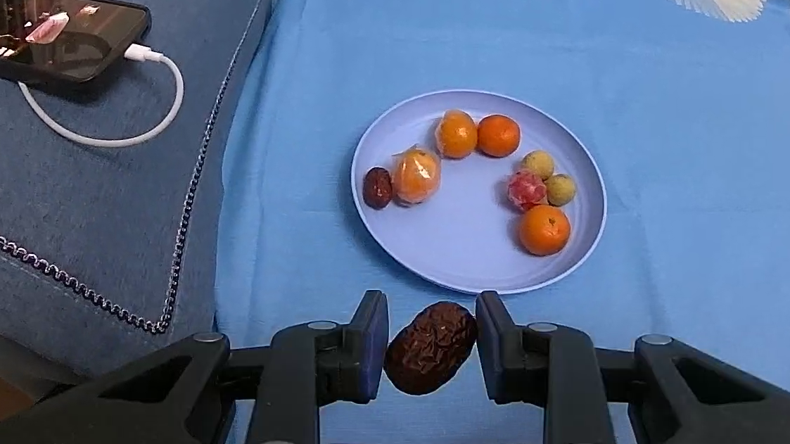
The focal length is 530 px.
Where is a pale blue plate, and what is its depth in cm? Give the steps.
Position in the image: (455, 240)
Edges: (352, 189), (605, 194)
Size in pixels = sqrt((605 - 352)^2 + (194 - 189)^2) = 253 px
Real size: about 20.0 cm
Distance = focal length * real size / size in pixels = 530 * 20.0 / 253 = 41.9 cm
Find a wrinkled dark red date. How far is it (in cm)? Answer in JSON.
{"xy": [432, 349], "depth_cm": 12.9}
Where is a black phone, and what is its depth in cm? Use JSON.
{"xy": [41, 37], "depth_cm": 24.0}
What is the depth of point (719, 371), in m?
0.081
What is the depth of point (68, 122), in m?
0.233
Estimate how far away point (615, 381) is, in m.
0.095
